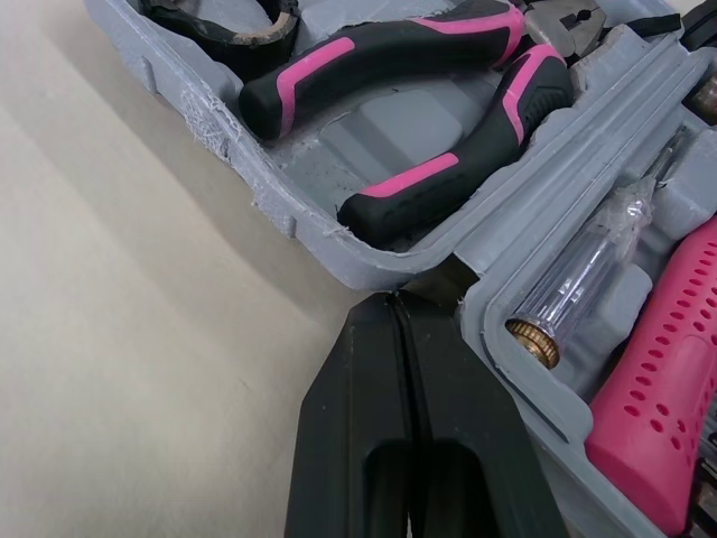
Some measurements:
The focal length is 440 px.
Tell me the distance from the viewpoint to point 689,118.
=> 15.0 cm or so.
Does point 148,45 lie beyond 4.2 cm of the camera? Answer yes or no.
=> Yes.
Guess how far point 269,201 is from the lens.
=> 9.3 cm.
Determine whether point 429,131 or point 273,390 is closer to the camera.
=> Point 273,390 is closer to the camera.
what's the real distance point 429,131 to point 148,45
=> My estimate is 7.1 cm.
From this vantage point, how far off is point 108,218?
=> It's 9.5 cm away.
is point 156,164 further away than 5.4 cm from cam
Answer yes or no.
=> Yes.
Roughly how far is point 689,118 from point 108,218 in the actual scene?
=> About 18.2 cm, straight-line.
